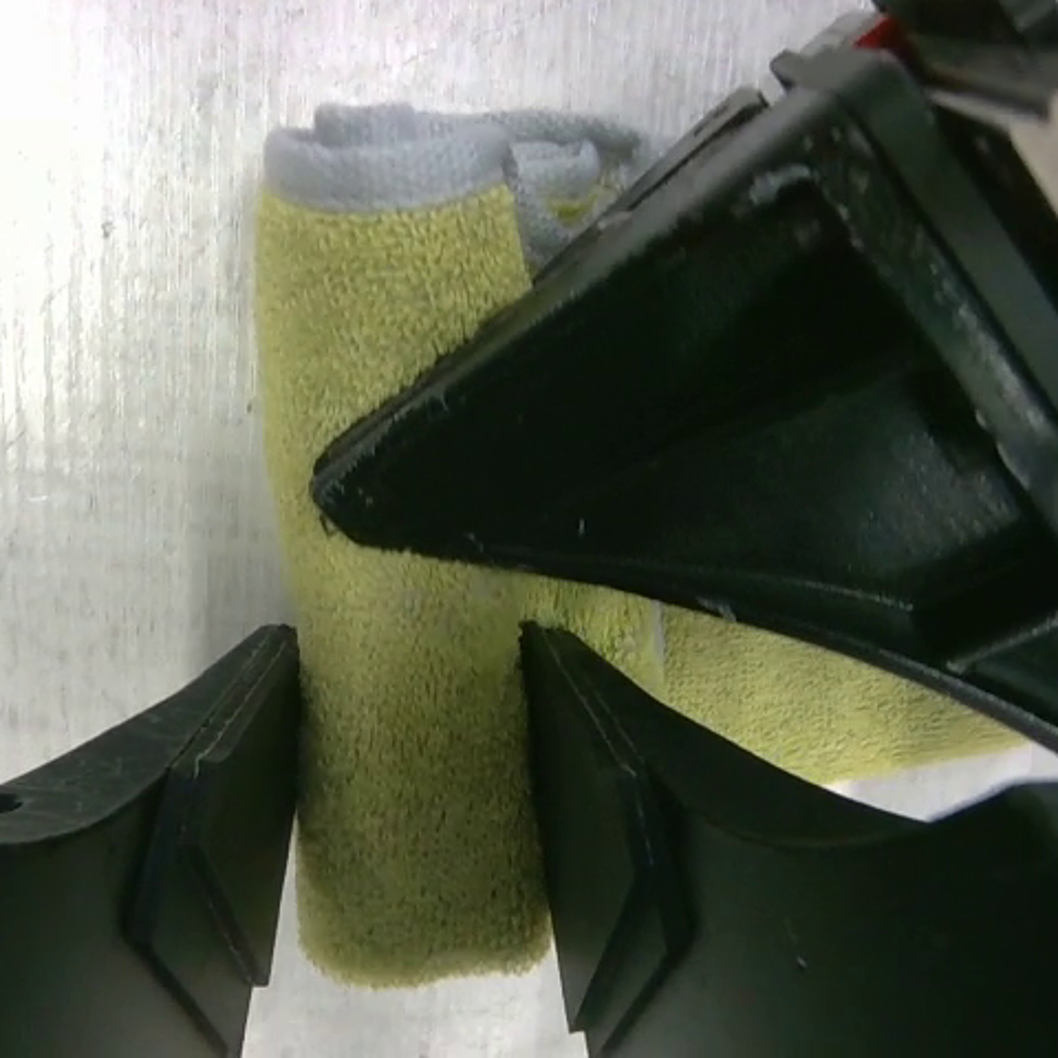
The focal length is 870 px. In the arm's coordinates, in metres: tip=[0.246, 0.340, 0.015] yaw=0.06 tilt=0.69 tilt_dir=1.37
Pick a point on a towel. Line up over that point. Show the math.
Towel: at (408, 221)
Spot straight below the gripper: (399, 635)
Gap right in the picture ≈ -0.002 m
Gap up in the picture ≈ 0.065 m
Picture right, in the arm's axes = (cos(yaw), sin(yaw)) = (cos(0.06), sin(0.06)) = (0.998, 0.060)
Picture up, in the arm's axes = (-sin(yaw), cos(yaw)) = (-0.060, 0.998)
Move = gap right × picture right + gap up × picture up = -0.002 × (0.998, 0.060) + 0.065 × (-0.060, 0.998) = (-0.006, 0.065) m
Goal = tip + move = (0.246, 0.340) + (-0.006, 0.065) = (0.240, 0.405) m
Distance to move = √((-0.006)² + 0.065²) = 0.065 m
Lined up to begin with (within 0.02 m)? 0.065 ≥ 0.02, so no
